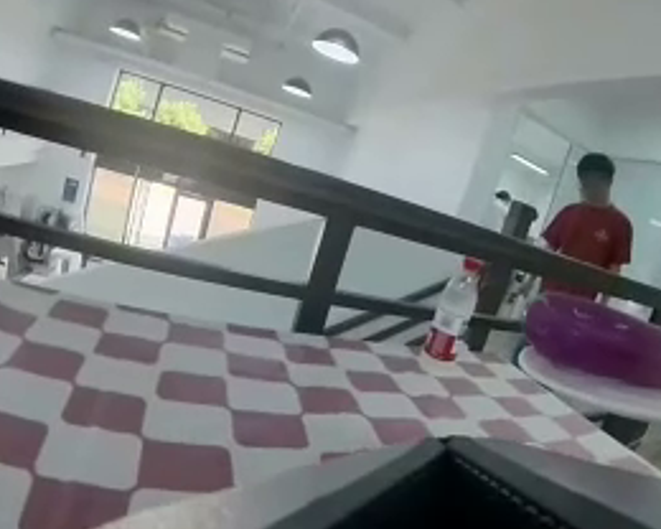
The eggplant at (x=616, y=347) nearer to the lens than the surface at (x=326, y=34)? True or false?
true
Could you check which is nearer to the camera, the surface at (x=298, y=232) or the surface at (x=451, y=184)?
the surface at (x=298, y=232)
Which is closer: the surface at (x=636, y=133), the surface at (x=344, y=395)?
the surface at (x=344, y=395)
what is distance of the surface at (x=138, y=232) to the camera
approx. 17.9ft
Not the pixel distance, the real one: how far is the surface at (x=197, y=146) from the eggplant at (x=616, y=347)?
approx. 2.3ft
